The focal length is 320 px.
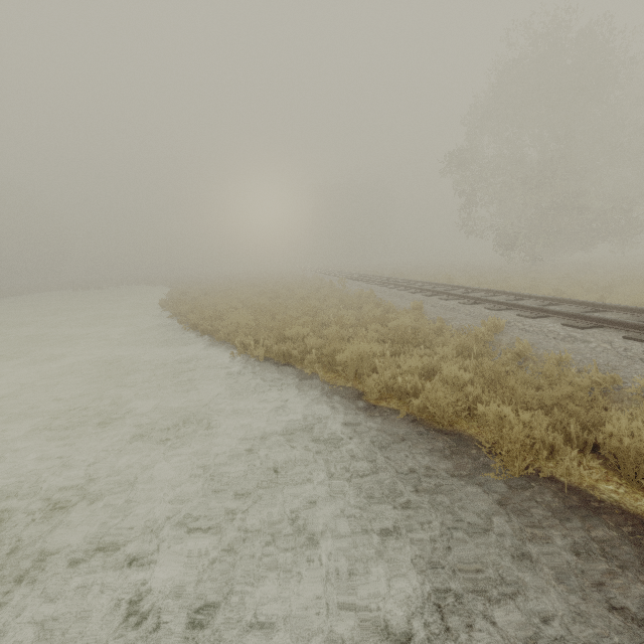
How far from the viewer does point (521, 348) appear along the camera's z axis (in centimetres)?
579

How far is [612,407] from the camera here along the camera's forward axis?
14.0ft

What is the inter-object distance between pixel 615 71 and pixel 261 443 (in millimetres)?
30681

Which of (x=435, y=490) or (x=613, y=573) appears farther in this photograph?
(x=435, y=490)

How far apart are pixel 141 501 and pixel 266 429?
1.81m

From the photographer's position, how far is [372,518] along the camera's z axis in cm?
320

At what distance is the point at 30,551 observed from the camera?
3229 mm

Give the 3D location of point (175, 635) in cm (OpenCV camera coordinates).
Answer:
(-109, 233, 239)

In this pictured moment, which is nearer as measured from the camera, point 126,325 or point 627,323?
point 627,323

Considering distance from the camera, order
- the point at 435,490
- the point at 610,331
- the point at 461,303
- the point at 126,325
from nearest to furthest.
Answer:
the point at 435,490 < the point at 610,331 < the point at 461,303 < the point at 126,325

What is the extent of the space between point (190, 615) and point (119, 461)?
9.27 ft

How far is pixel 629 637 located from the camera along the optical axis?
2084 mm

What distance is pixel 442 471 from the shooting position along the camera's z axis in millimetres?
3707

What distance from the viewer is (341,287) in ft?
66.0

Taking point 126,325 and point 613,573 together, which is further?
point 126,325

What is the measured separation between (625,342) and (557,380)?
7.09 ft

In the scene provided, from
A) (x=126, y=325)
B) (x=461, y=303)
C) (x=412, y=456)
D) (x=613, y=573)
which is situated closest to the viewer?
(x=613, y=573)

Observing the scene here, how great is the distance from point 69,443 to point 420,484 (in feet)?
17.8

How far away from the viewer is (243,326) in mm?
10156

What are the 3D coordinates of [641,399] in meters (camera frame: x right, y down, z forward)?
(4.11, 1.00, 4.14)
